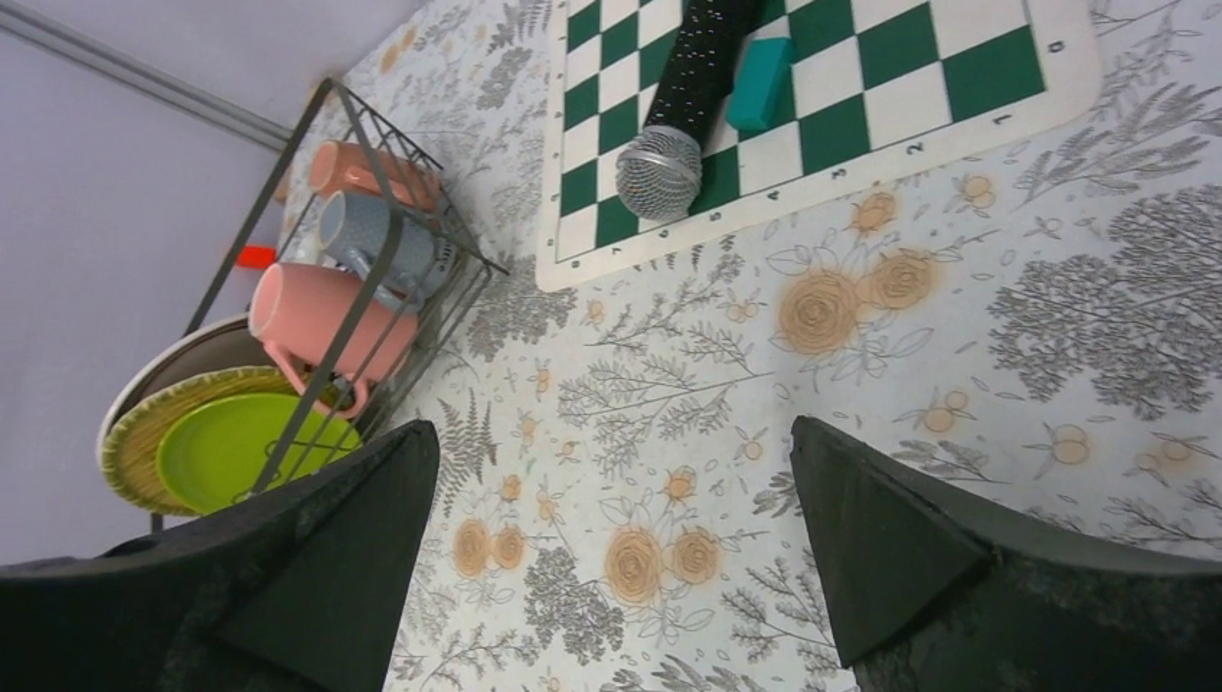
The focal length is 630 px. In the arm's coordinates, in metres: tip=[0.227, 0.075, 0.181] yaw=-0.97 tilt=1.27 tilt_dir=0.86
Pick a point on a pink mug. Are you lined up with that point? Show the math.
Pink mug: at (303, 302)
Where the gripper would land if lowered straight down: (873, 483)
Offset right in the picture ≈ -0.348 m
Offset up in the picture ≈ 0.145 m
Picture right, in the arm's axes = (cos(yaw), sin(yaw)) = (cos(-0.97), sin(-0.97)) = (0.565, -0.825)
Picture up, in the arm's axes = (-sin(yaw), cos(yaw)) = (0.825, 0.565)
Move = offset right × picture right + offset up × picture up = -0.348 × (0.565, -0.825) + 0.145 × (0.825, 0.565) = (-0.077, 0.369) m
New position = tip + move = (0.227, 0.075) + (-0.077, 0.369) = (0.150, 0.444) m
Length of the move = √((-0.077)² + 0.369²) = 0.377 m
Lined up (within 0.02 m)? 0.377 ≥ 0.02, so no
